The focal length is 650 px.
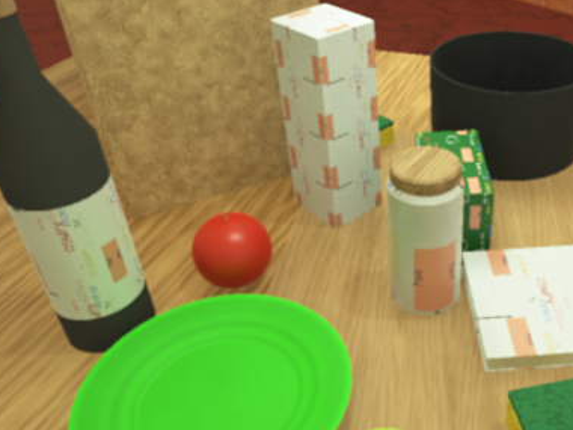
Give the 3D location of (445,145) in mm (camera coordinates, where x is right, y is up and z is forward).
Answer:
(170, 75, 678)

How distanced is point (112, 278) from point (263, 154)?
10.71 inches

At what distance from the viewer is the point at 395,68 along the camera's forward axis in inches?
41.57

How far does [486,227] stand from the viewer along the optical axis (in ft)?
2.023

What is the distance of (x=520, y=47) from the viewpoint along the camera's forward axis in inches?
32.86

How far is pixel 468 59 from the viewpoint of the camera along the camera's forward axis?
850 millimetres

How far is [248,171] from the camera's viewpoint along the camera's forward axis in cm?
78.9

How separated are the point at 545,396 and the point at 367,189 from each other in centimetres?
32.4

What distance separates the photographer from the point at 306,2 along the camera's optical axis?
706mm

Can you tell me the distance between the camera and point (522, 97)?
2.219 feet

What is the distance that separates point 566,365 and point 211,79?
460 mm

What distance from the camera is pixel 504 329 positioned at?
0.528m

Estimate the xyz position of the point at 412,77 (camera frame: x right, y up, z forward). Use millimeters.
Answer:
(201, 220, 1020)

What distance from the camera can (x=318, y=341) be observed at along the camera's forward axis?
0.554 metres

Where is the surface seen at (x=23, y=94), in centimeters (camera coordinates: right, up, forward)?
(-17.7, 8.3, 49.1)
